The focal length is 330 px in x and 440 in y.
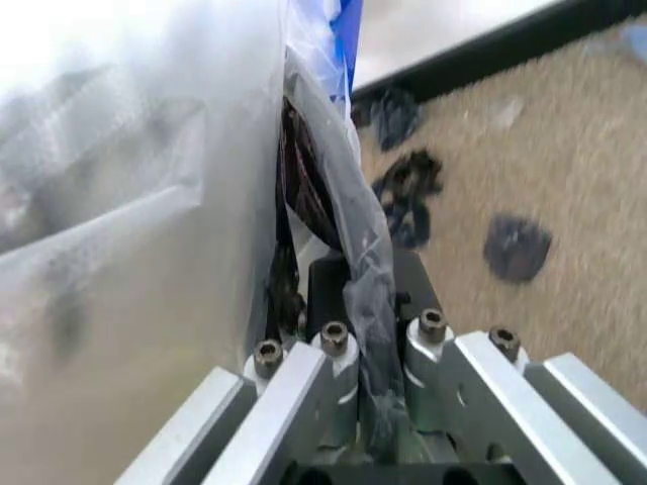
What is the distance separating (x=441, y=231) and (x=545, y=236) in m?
0.104

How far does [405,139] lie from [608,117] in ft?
0.734

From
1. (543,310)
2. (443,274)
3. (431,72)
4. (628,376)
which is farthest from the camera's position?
(431,72)

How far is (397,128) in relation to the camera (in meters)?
0.459

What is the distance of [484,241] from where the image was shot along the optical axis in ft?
1.188

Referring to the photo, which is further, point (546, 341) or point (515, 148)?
point (515, 148)

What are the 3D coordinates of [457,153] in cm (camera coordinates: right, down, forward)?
(17.5, -8.8, 41.9)

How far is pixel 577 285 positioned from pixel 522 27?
250 mm

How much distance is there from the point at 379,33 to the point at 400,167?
129mm

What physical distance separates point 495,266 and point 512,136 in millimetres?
136

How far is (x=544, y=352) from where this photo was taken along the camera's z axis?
299 millimetres

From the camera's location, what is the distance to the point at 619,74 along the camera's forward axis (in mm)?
376

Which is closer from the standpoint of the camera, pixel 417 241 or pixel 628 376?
pixel 628 376

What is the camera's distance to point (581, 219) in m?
0.331

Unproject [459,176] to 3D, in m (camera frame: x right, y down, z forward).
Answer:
(0.172, -0.064, 0.406)

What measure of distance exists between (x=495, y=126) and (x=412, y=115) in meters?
0.105

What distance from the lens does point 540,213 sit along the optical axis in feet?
1.150

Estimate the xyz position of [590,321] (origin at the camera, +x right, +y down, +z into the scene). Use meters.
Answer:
(0.244, 0.052, 0.294)

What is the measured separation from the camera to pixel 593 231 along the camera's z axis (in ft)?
1.059

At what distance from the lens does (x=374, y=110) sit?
465 millimetres

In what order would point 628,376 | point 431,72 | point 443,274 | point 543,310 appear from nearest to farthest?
point 628,376
point 543,310
point 443,274
point 431,72

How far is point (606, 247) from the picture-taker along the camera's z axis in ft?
1.028
